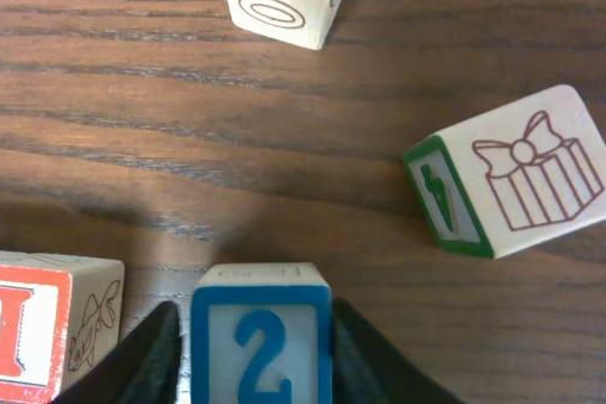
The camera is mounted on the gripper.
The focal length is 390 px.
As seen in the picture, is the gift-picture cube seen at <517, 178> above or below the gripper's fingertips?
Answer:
Above.
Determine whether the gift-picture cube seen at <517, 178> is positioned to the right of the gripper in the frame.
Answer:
Yes.
